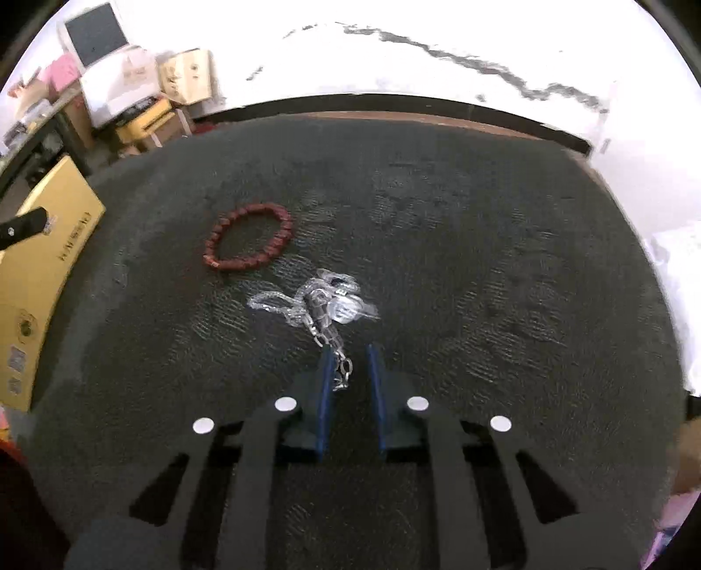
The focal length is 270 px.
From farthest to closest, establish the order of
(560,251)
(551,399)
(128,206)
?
(128,206), (560,251), (551,399)

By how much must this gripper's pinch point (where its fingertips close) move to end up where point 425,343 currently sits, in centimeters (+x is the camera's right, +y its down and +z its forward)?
(3.7, -0.7, 0.6)

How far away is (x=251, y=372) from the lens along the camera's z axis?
5.24 inches

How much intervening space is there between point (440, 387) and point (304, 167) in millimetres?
206

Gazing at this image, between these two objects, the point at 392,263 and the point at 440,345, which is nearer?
the point at 440,345

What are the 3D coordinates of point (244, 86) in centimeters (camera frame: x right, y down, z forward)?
(-61.6, -115.3, 112.8)

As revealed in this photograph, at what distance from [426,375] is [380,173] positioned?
0.534ft

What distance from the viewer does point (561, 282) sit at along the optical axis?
14.5 cm

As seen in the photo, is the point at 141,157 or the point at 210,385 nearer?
the point at 210,385

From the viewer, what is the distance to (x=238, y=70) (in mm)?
1033

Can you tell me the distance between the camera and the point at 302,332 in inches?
5.65

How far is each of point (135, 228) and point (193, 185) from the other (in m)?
0.08

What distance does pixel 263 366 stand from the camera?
0.442ft

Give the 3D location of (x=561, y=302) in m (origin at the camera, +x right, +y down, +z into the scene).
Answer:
(0.138, 0.010, 0.138)

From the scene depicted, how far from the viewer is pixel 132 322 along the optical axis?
0.507ft

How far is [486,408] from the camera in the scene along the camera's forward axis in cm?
11.4

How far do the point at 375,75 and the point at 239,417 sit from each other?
1.47m

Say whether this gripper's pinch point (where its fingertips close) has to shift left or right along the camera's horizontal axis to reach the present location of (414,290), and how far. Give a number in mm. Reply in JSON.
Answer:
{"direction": "right", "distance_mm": 35}

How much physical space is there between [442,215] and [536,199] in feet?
0.33

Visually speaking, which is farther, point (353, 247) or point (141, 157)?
point (141, 157)

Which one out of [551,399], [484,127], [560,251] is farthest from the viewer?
[484,127]

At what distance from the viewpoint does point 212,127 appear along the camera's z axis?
116.6 centimetres

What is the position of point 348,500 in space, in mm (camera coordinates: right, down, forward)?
(-2, 100, 97)

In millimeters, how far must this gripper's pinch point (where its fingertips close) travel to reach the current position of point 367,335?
17

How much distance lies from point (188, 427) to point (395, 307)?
0.457 ft

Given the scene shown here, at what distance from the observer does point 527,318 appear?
0.446 feet

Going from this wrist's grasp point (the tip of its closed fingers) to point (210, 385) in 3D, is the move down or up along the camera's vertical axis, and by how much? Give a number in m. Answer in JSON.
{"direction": "down", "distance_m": 0.019}
